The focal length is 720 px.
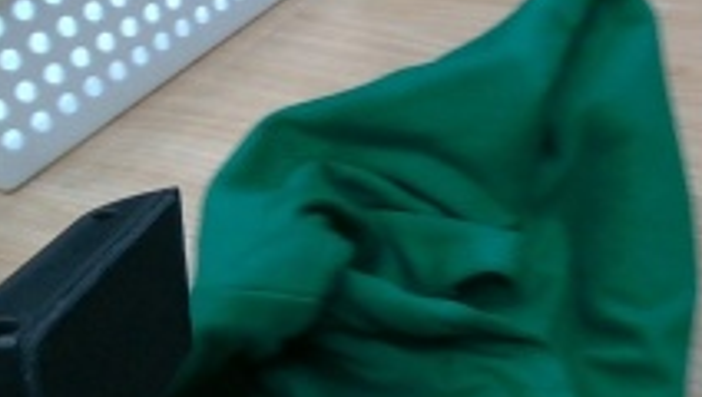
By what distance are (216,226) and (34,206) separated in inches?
7.81

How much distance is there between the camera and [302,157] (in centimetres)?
17.2

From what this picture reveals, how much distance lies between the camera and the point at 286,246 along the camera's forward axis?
13.8cm

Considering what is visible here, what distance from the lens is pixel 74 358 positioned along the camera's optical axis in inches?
2.77

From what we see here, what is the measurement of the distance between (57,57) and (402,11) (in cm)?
17.9

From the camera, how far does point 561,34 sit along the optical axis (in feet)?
0.554

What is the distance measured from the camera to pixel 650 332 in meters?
0.169

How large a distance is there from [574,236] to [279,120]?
0.079m

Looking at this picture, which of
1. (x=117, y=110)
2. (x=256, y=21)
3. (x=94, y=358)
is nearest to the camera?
(x=94, y=358)

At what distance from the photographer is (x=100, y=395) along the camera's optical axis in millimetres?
76

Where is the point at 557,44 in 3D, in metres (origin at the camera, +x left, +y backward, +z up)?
(-0.049, -0.168, 0.037)

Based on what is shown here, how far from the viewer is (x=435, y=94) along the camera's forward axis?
168mm

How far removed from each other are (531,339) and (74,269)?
111 mm

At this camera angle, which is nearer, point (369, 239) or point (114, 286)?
point (114, 286)

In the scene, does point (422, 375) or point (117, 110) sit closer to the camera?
point (422, 375)

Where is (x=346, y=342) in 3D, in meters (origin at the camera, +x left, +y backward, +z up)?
(0.001, -0.153, -0.030)

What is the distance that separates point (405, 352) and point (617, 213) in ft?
0.213

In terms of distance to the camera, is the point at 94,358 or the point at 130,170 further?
the point at 130,170

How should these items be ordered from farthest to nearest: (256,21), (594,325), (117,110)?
(256,21), (117,110), (594,325)

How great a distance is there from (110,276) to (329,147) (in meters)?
0.100

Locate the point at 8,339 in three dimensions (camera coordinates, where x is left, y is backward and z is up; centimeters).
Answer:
(2.9, -6.4, -1.2)

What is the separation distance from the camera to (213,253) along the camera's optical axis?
14.1cm

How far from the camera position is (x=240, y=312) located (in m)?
0.121
